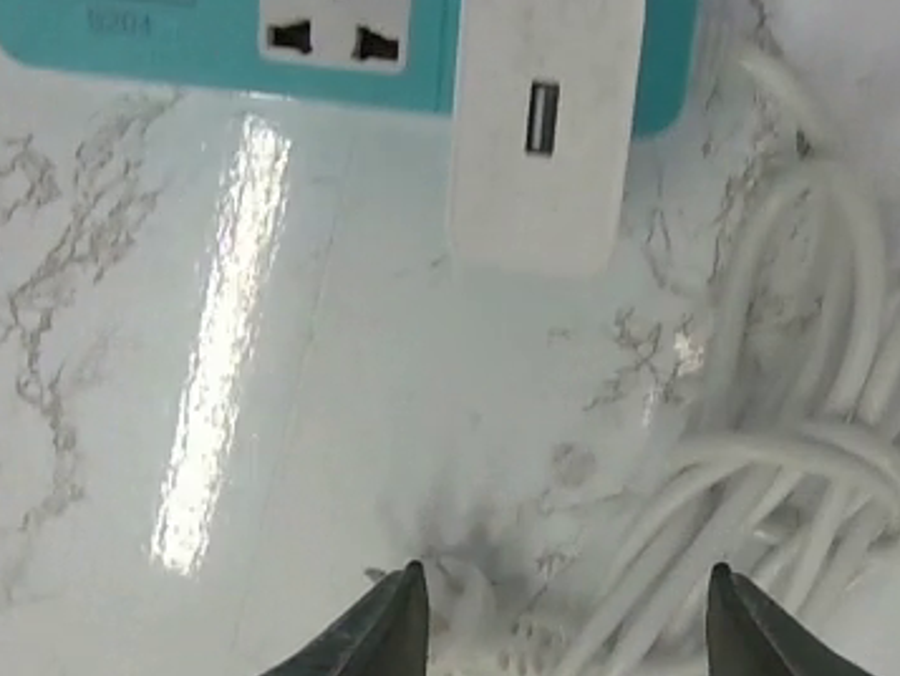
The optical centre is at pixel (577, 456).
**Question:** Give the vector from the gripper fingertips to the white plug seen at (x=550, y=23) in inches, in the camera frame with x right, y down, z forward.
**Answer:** (-0.1, -3.7, 0.7)

